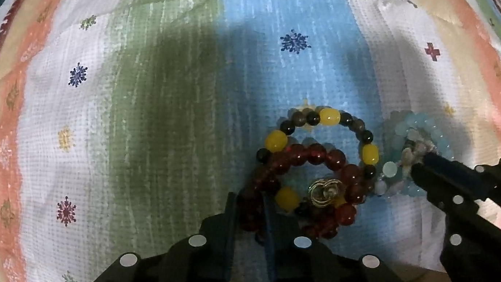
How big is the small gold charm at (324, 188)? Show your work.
True span ~ 1.7 cm
Edge pixels: (324, 178), (325, 206)
Span in pixels = sqrt((325 - 324)**2 + (206 - 178)**2) = 28 px
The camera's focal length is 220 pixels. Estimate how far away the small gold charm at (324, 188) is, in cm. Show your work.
Distance = focal length * true span / span in pixels = 220 * 1.7 / 28 = 13.4 cm
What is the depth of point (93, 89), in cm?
14.3
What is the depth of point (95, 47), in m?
0.150
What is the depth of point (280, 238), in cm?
8.0
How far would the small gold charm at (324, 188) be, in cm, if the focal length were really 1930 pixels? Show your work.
Distance = focal length * true span / span in pixels = 1930 * 1.7 / 28 = 117.2 cm
